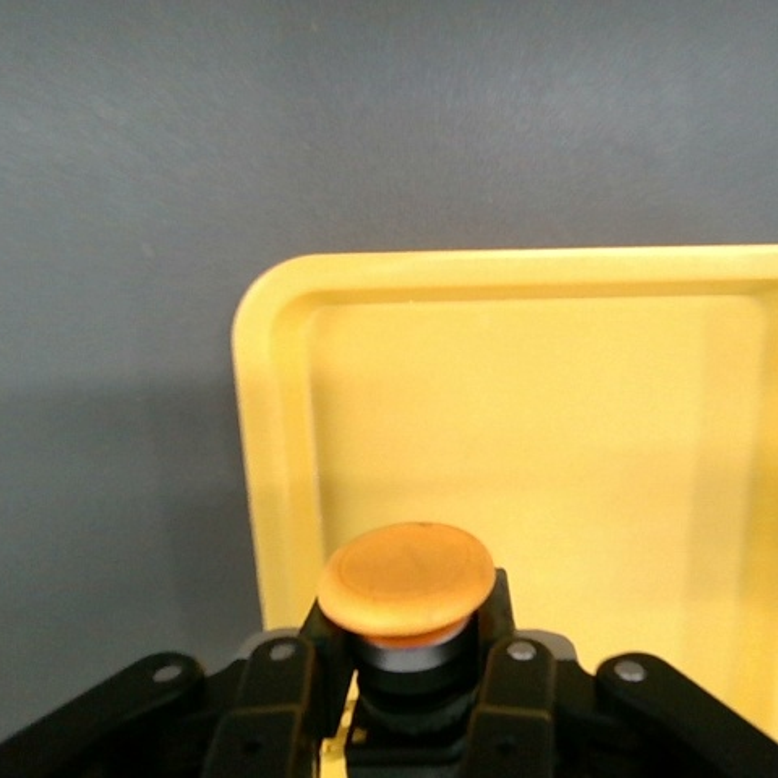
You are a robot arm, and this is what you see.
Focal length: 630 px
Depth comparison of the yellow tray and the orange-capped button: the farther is the yellow tray.
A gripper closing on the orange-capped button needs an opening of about 0.037 m.
